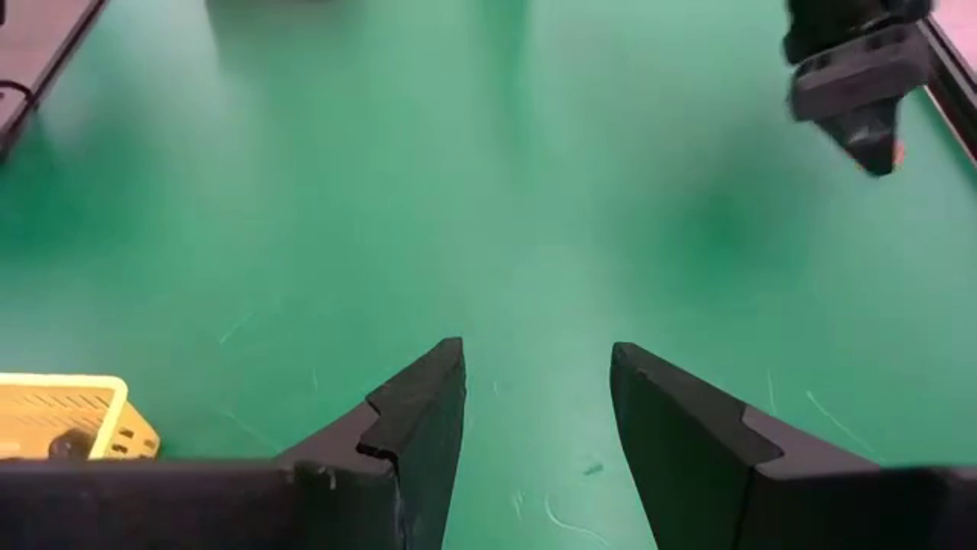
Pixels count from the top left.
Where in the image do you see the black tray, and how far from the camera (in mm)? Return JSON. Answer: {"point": null, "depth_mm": null}
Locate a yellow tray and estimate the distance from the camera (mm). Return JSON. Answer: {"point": [61, 401], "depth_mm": 227}
